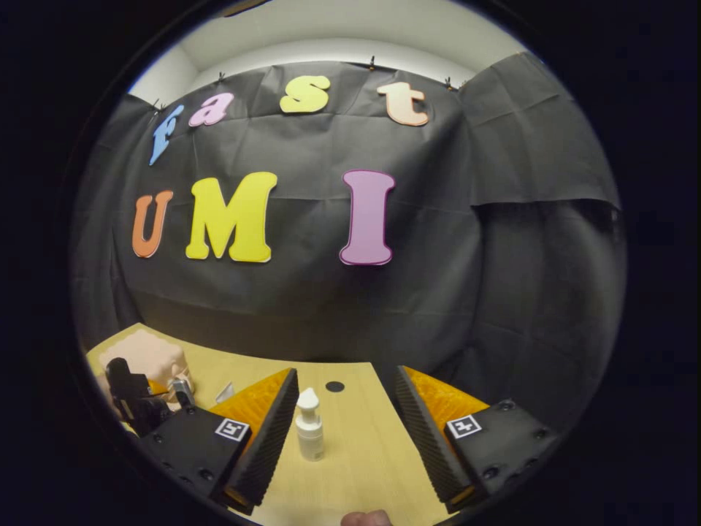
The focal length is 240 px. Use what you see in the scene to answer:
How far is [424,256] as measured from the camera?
0.746 metres

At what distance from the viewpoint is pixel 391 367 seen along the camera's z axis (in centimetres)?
76.1

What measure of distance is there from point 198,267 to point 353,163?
0.627 m

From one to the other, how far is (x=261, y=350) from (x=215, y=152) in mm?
806

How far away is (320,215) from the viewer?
69.5cm

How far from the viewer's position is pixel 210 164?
664mm

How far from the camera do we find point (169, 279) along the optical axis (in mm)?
669

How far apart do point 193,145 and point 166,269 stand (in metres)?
0.535

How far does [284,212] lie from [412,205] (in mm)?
399

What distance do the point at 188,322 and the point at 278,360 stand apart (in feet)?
1.213

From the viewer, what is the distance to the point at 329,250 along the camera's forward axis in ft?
2.309

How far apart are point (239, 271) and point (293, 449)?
59.2 cm

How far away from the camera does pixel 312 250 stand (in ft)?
2.288

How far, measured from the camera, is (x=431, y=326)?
2.502 ft

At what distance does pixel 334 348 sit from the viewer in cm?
74.1

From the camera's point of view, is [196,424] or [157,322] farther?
[157,322]

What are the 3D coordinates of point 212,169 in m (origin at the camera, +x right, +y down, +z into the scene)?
(-0.466, -0.377, 0.667)

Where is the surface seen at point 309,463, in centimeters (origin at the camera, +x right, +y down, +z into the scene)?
(-7.9, 44.0, 29.9)

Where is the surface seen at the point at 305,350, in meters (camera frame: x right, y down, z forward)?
(-0.148, 0.325, 0.736)

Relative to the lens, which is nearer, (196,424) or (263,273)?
(196,424)

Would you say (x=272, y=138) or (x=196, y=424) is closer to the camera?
(x=196, y=424)
